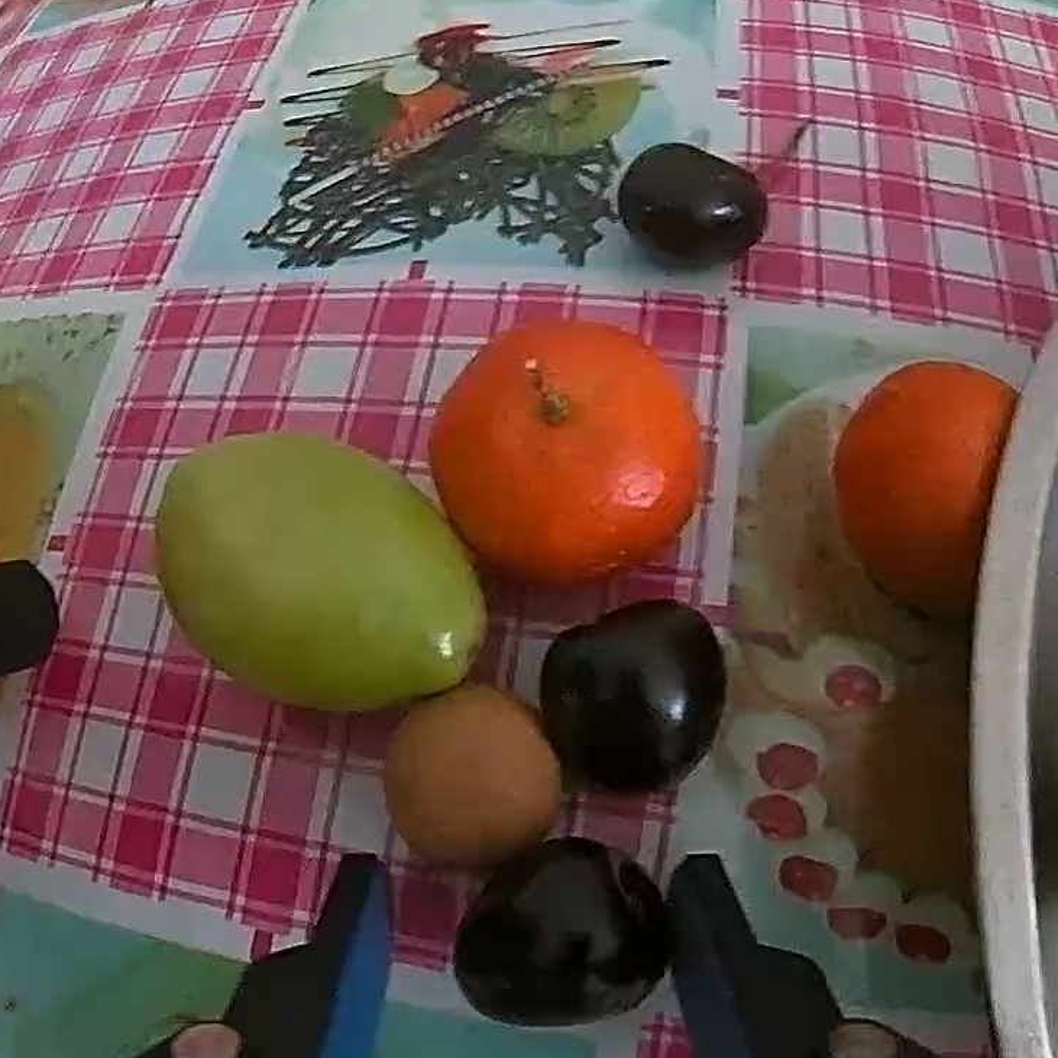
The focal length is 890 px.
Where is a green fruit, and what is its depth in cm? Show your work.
Position in the image: (304, 562)
Opposite edges: (321, 437), (321, 708)
Size in pixels = 708 − 437 = 271 px
Real size ≈ 3.9 cm
Distance = focal length × real size / size in pixels = 890 × 3.9 / 271 = 12.8 cm
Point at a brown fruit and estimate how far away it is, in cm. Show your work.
Position in the image: (472, 764)
Opposite edges: (429, 698), (506, 857)
Size in pixels = √((506 − 429)² + (857 − 698)²) = 177 px
Real size ≈ 2.4 cm
Distance = focal length × real size / size in pixels = 890 × 2.4 / 177 = 12.1 cm
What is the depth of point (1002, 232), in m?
0.154
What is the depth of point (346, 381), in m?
0.164
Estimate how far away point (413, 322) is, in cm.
16.5
